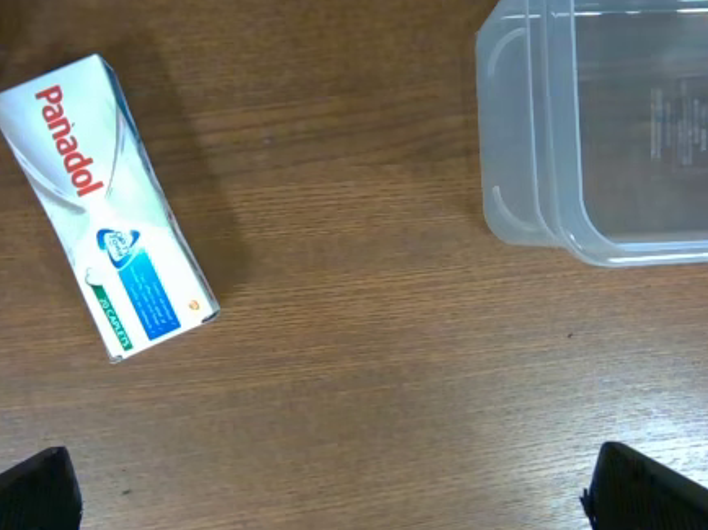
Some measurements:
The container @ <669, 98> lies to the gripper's right.
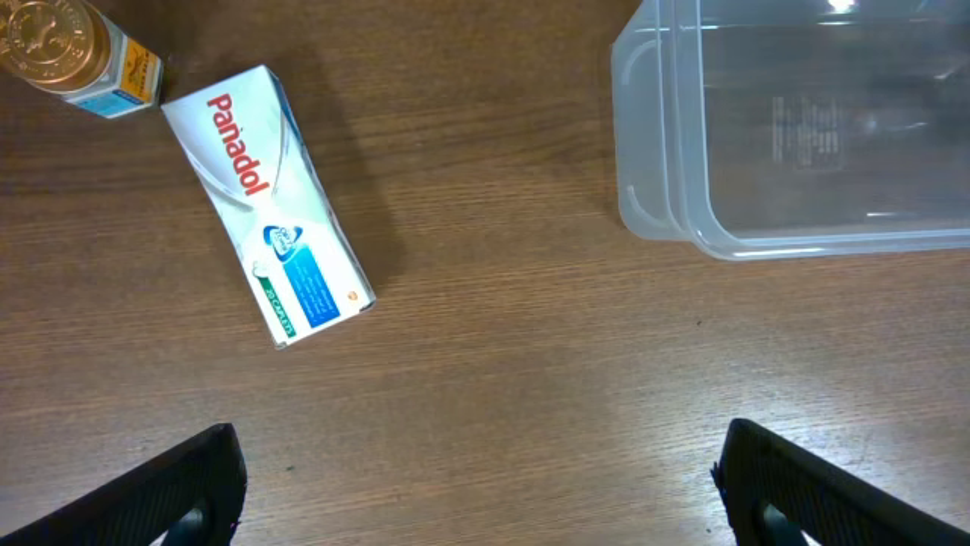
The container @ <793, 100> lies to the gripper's right.
